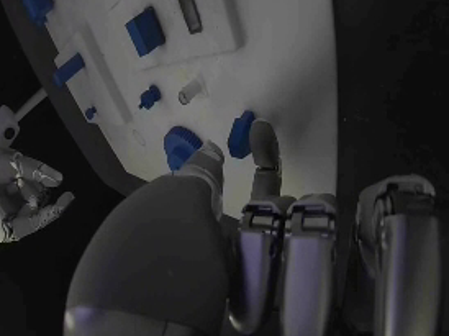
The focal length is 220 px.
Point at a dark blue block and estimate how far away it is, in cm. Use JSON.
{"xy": [145, 30], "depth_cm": 13.3}
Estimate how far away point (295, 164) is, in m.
0.163
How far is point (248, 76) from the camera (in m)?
0.139
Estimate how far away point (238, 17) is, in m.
0.116
